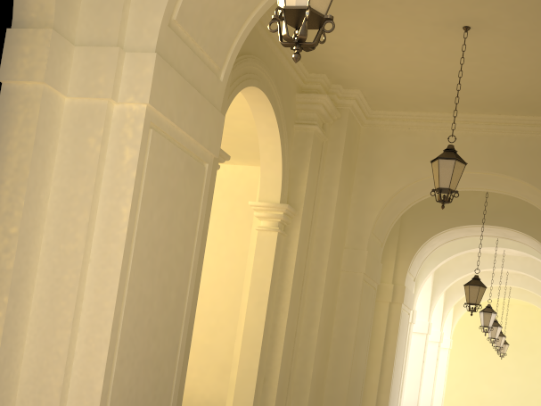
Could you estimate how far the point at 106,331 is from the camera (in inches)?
245

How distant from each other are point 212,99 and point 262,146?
510 cm

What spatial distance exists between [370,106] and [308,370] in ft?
16.4

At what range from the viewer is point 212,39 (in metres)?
7.57

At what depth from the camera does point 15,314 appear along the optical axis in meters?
6.21

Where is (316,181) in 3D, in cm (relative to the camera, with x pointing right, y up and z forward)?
(81, 36, 1381)

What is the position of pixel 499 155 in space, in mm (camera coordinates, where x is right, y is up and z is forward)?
(4102, 835, 14120)

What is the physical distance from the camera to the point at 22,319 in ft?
20.6

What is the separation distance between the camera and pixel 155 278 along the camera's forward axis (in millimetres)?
6871

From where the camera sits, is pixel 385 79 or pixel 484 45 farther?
pixel 385 79

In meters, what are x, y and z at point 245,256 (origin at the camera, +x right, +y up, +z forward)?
(-0.64, -1.38, 20.10)

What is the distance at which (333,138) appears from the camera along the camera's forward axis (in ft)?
46.4

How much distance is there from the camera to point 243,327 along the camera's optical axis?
41.4 ft

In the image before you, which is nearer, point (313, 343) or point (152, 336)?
point (152, 336)

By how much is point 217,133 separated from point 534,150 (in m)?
8.00

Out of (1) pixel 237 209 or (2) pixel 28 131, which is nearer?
(2) pixel 28 131

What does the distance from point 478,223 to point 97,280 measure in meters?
13.6

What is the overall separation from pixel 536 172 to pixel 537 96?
146cm

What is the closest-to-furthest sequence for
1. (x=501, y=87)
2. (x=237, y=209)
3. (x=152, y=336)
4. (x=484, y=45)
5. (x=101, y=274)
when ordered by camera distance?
(x=101, y=274) < (x=152, y=336) < (x=484, y=45) < (x=501, y=87) < (x=237, y=209)

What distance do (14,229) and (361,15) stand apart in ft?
21.7

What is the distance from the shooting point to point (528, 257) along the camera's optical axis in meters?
26.5

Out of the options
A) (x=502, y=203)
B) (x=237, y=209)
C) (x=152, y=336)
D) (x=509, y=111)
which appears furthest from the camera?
(x=237, y=209)

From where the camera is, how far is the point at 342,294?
47.3 feet
